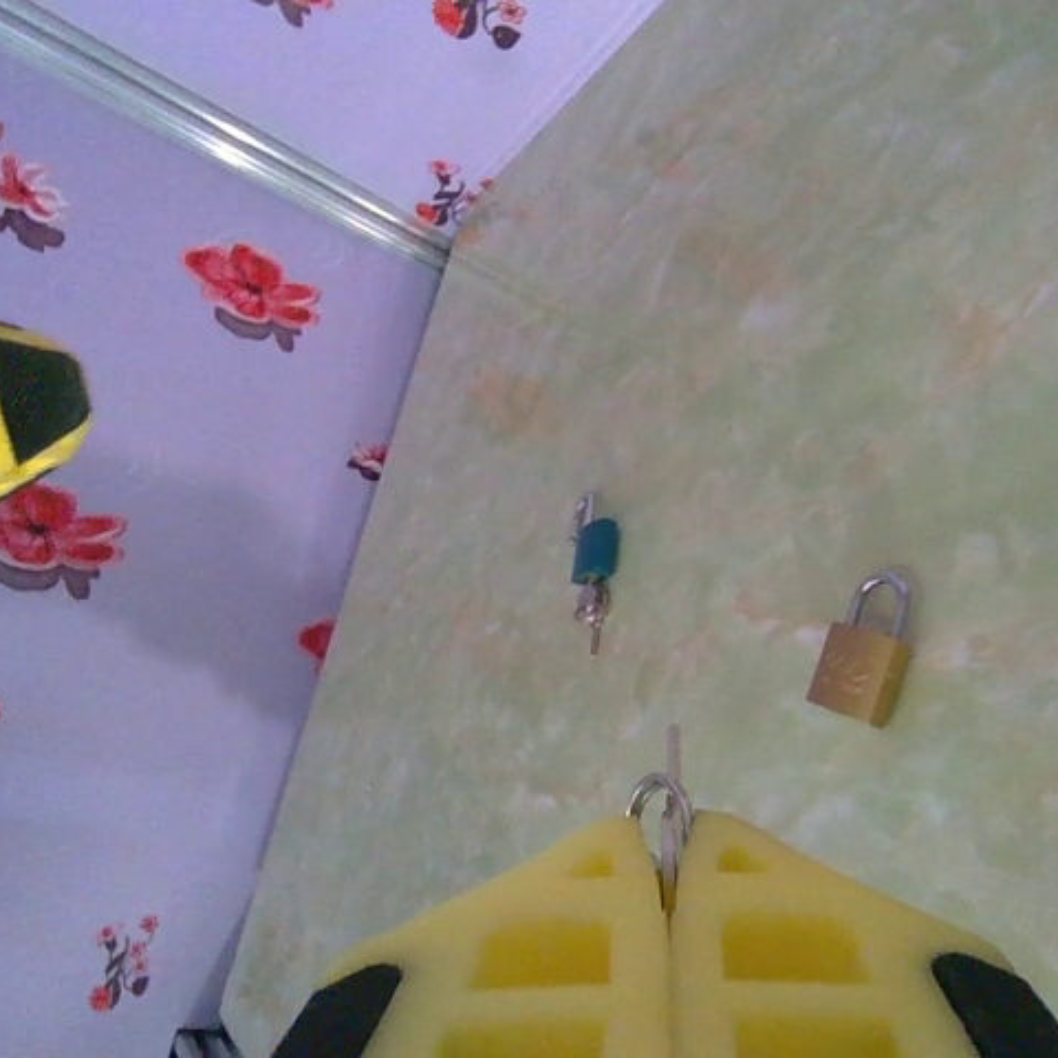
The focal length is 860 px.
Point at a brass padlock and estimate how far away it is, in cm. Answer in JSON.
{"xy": [860, 666], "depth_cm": 23.4}
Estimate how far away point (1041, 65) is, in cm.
26.9
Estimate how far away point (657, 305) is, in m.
0.426
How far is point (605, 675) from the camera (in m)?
0.353
